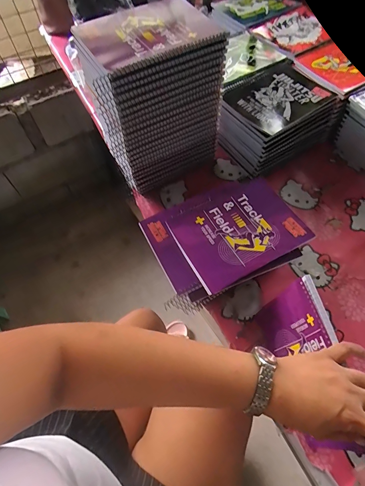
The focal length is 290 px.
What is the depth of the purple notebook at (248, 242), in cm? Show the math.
Opposite edges: (184, 257), (283, 200)
Physical span: about 19.2 cm
Span in pixels = sqrt((283 - 184)^2 + (257 - 200)^2) = 114 px
Depth = focal length * physical span / span in pixels = 290 * 19.2 / 114 = 48.8 cm
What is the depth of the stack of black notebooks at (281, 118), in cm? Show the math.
Opposite edges: (229, 155), (335, 94)
Physical span: about 27.1 cm
Span in pixels = sqrt((335 - 229)^2 + (155 - 94)^2) = 122 px
Depth = focal length * physical span / span in pixels = 290 * 27.1 / 122 = 64.4 cm
